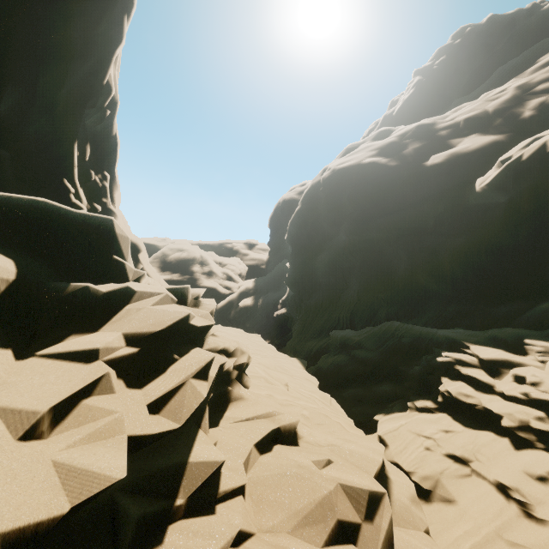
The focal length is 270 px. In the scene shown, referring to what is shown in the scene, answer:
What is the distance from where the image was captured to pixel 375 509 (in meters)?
4.44

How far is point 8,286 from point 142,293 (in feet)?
5.53

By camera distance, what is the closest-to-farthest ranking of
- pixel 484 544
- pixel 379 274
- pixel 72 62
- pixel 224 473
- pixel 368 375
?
pixel 224 473
pixel 484 544
pixel 72 62
pixel 368 375
pixel 379 274

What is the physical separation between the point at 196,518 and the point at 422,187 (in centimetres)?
3243

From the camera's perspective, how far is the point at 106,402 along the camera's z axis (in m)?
2.74

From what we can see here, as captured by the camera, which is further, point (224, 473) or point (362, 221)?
point (362, 221)

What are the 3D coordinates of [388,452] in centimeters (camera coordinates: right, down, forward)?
(482, 755, 1165)

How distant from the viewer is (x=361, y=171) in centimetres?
3491

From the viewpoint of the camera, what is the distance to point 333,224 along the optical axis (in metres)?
40.2

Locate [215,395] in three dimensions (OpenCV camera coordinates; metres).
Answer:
(-1.10, 2.25, 5.13)

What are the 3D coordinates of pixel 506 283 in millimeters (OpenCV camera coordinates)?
(16114, 625, 19062)

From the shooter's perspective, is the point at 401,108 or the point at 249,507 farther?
the point at 401,108

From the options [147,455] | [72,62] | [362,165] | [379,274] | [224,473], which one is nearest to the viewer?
[147,455]

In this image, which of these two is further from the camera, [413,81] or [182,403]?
[413,81]

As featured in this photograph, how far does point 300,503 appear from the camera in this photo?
12.7 feet

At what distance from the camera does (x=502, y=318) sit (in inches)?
670

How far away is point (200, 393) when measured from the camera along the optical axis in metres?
3.50

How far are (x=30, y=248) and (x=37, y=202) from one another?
2.00 feet

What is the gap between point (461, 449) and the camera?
34.3 feet

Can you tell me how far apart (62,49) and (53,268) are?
1275 centimetres

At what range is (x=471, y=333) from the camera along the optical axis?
15.8 metres

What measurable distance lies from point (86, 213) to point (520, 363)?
17.4 metres

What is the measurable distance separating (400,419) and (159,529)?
44.2 ft
